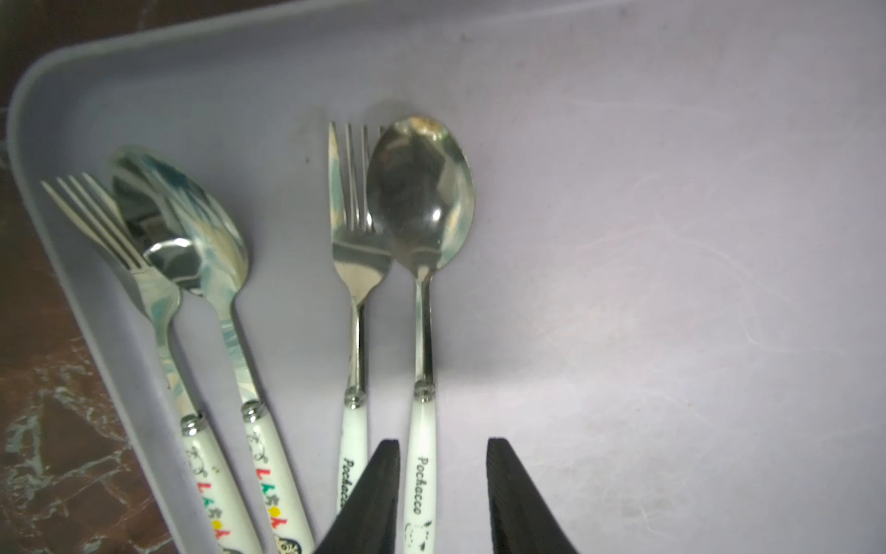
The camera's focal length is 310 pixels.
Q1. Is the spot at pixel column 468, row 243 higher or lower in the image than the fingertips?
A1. Higher.

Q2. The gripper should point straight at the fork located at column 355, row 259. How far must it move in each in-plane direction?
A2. Left 3.3 centimeters, up 4.0 centimeters.

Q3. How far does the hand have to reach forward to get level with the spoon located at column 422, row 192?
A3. Roughly 3.6 centimeters.

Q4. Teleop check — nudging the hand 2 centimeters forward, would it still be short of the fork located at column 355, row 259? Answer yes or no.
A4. Yes.

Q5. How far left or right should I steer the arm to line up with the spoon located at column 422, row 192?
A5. Left 0.6 centimeters.

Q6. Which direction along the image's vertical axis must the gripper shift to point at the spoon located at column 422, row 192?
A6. Up.

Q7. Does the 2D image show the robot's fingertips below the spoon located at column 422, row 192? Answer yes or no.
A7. Yes.

